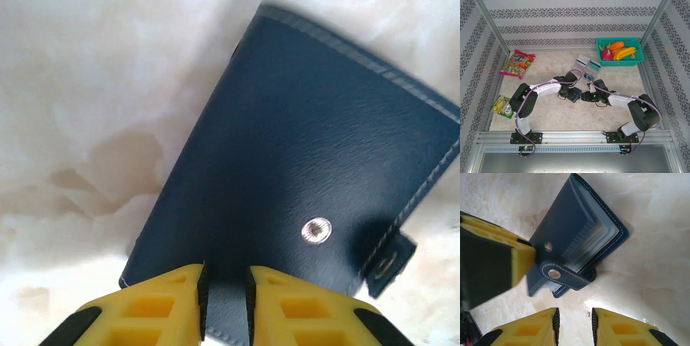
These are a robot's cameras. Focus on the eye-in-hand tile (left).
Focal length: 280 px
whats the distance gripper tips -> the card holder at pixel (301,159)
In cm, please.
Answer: About 4.6 cm from the card holder at pixel (301,159).
